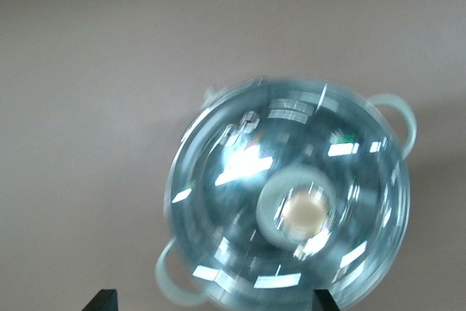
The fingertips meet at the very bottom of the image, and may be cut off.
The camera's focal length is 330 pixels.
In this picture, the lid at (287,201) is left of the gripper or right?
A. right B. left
A
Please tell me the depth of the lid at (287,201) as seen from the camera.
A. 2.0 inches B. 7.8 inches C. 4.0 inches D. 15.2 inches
D
